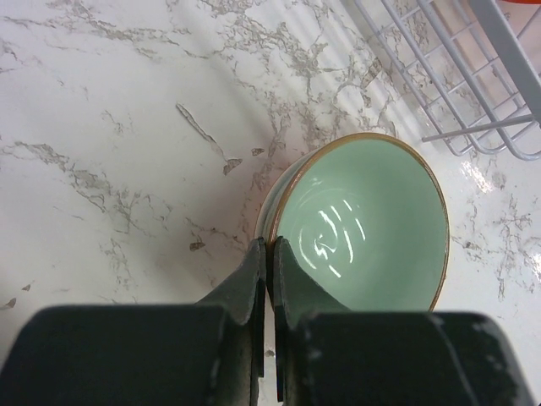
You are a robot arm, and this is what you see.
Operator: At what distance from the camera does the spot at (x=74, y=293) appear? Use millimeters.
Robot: It's roughly 222 mm from the lens.
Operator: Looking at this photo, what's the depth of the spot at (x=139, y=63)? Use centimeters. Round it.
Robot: Depth: 23 cm.
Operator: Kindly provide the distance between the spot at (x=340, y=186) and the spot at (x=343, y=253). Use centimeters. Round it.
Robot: approx 4 cm
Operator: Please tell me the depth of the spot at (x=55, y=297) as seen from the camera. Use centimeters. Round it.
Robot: Close to 22 cm.
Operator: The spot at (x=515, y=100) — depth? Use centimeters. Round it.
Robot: That's 26 cm.
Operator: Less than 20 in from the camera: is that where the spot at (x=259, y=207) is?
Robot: Yes.
